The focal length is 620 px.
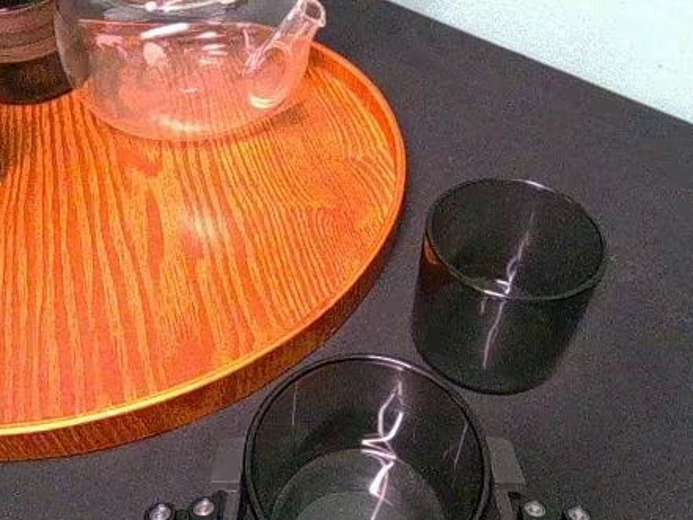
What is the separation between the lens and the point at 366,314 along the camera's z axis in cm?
27.5

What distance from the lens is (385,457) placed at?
0.206 m

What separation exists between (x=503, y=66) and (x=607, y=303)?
21.2 centimetres

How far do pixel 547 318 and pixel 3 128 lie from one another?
0.330 m

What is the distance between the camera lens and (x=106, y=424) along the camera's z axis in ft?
0.713

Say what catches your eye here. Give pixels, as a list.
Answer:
- dark smoked glass (370, 508)

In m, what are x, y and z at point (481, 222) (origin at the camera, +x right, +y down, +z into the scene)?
(0.058, -0.016, 0.265)

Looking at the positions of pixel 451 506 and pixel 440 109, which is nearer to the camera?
pixel 451 506

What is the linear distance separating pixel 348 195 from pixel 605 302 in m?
0.136

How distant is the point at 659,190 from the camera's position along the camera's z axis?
1.096 feet

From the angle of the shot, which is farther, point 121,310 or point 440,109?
point 440,109

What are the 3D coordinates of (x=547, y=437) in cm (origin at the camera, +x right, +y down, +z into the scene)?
(7.6, 6.7, 23.3)

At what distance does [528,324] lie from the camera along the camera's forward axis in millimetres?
215

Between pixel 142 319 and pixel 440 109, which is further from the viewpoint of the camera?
pixel 440 109

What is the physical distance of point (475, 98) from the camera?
0.399 m

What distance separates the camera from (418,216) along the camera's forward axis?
32.0 centimetres

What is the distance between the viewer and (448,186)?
1.103 ft

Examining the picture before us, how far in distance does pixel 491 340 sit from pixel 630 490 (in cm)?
7.3
